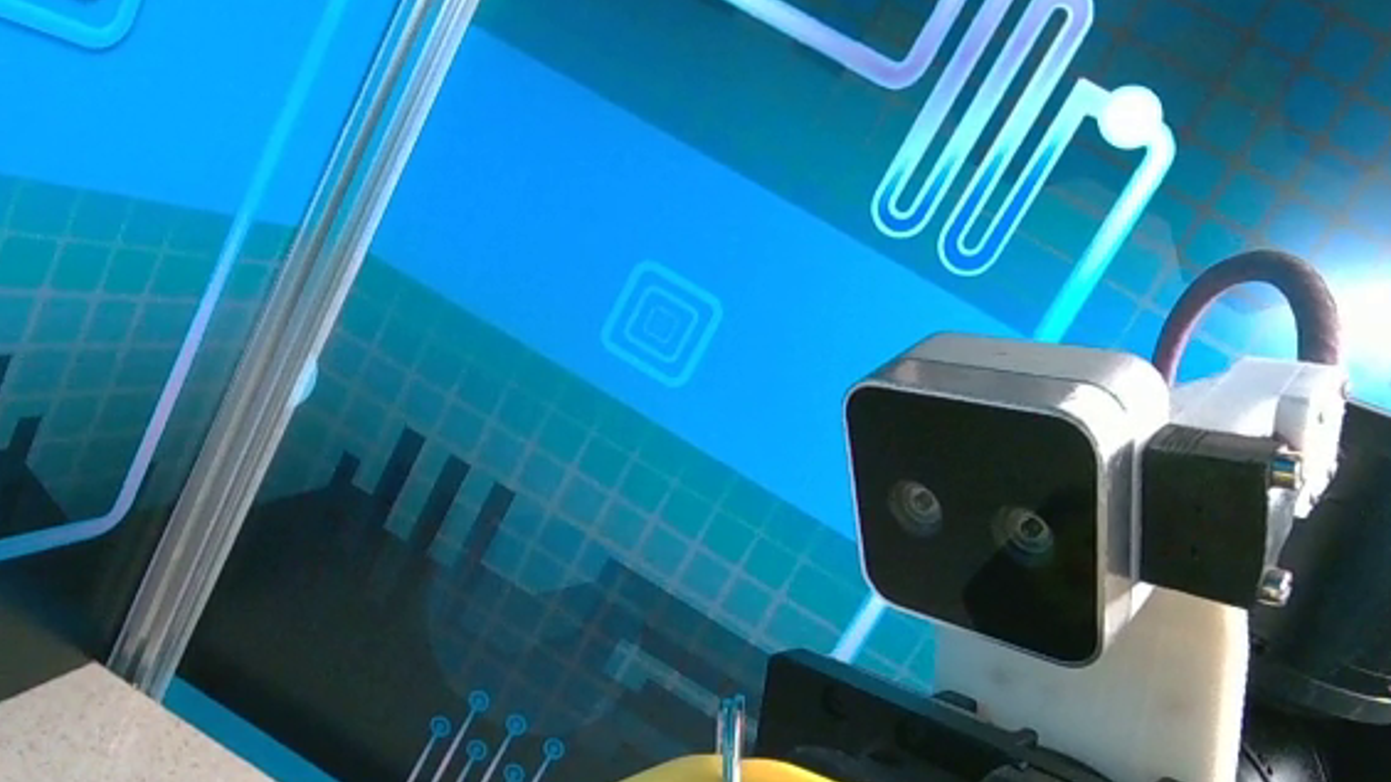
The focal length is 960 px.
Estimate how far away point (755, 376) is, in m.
0.705
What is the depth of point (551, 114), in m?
0.702
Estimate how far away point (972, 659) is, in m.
0.175
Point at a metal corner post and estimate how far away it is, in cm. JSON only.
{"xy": [183, 548], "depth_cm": 78.2}
